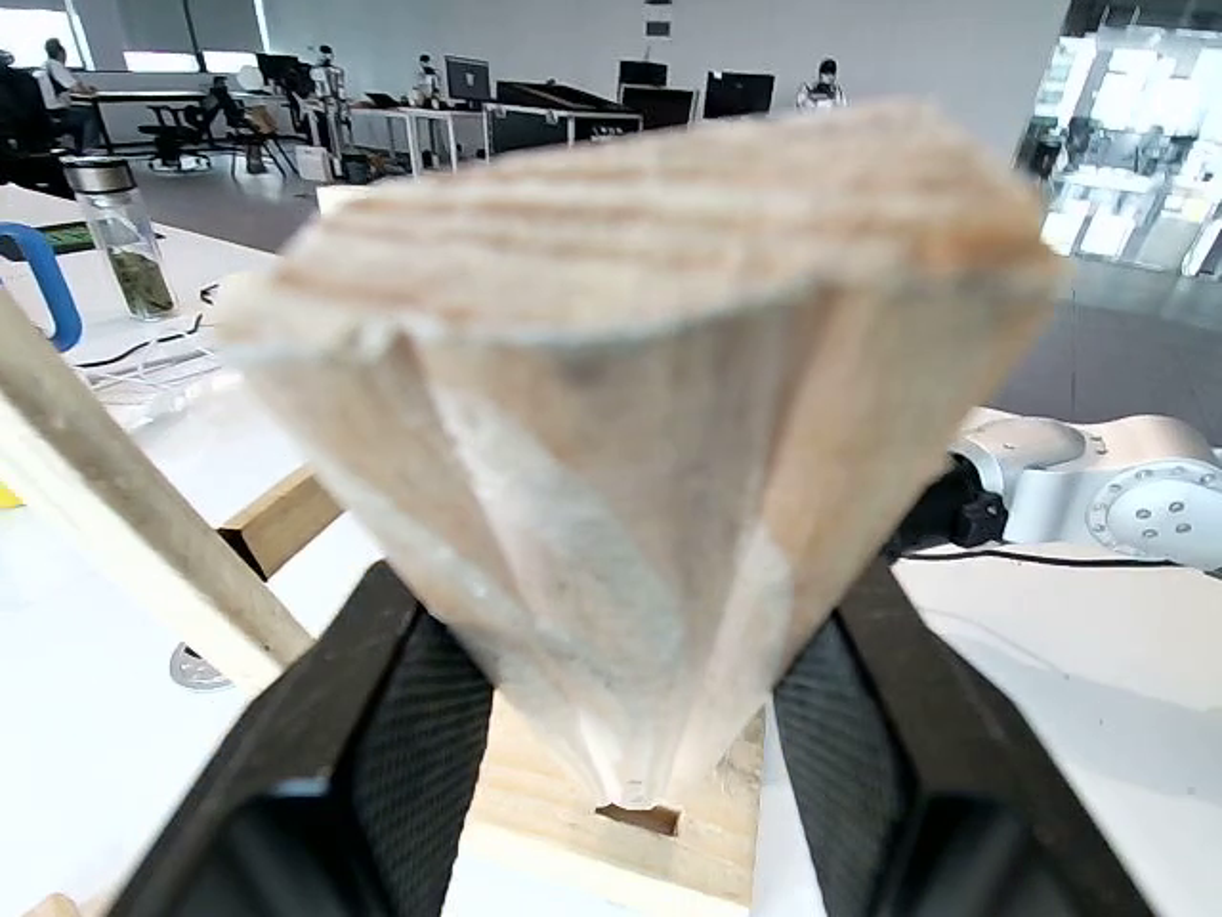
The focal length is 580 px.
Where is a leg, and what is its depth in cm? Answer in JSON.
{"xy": [650, 384], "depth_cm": 4.5}
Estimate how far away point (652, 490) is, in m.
0.051
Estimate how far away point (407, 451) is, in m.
0.050
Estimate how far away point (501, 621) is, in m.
0.066
